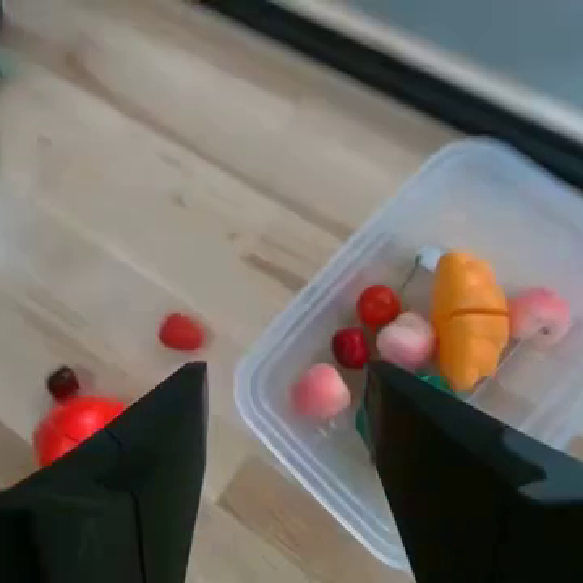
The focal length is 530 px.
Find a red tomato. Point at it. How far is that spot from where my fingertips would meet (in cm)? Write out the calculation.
Where the fingertips would meet: pixel (295, 381), depth ≈ 10.9 cm
Red tomato: pixel (379, 306), depth ≈ 29.7 cm
Forward = object depth - fingertip depth = 29.7 - 10.9 = 18.8 cm
Right of the fingertips ≈ 6.6 cm
Down from the fingertips ≈ -1.0 cm
Total distance = √(forward² + right² + down²) = √(18.8² + 6.6² + (-1.0)²) = 19.9 cm
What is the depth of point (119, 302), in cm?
35.3
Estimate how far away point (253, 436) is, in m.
0.321
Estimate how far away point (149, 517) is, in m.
0.063
